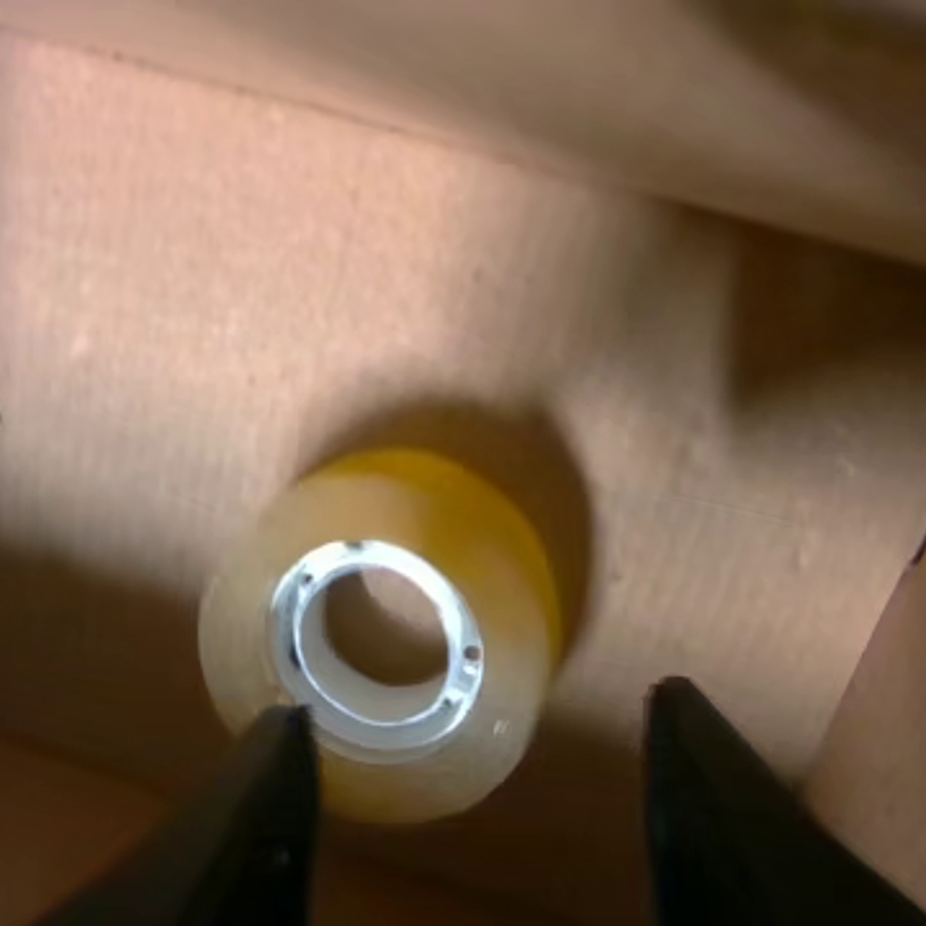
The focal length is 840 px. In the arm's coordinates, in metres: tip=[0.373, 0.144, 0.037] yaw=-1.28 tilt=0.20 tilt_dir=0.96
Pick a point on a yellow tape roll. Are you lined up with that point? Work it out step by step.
Yellow tape roll: at (397, 513)
Spot straight below the gripper: (483, 633)
Offset right in the image ~ -0.014 m
Offset up in the image ~ 0.018 m
Image right, in the arm's axes = (cos(yaw), sin(yaw)) = (cos(-1.28), sin(-1.28)) = (0.287, -0.958)
Image up, in the arm's axes = (-sin(yaw), cos(yaw)) = (0.958, 0.287)
Move = offset right * image right + offset up * image up = -0.014 * (0.287, -0.958) + 0.018 * (0.958, 0.287) = (0.013, 0.019) m
Goal = tip + move = (0.373, 0.144) + (0.013, 0.019) = (0.386, 0.163) m
Length of the move = sqrt(0.013**2 + 0.019**2) = 0.023 m
Lined up (within 0.02 m)? 0.023 >= 0.02, so no
